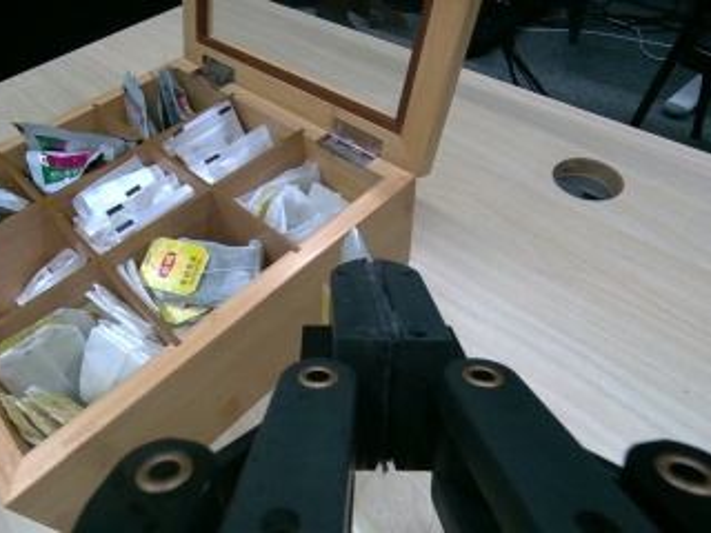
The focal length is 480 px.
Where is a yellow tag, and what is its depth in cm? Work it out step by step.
Position in the image: (176, 260)
Edge pixels: (144, 259), (203, 272)
Apparent size = sqrt((203 - 144)**2 + (272 - 259)**2) = 60 px
Real size ~ 3.2 cm
Distance from the camera = focal length * real size / apparent size = 480 * 3.2 / 60 = 25.6 cm
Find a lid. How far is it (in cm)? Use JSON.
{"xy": [365, 83], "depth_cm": 27.9}
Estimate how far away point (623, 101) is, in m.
1.485
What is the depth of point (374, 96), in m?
0.277
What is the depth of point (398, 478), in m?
0.231
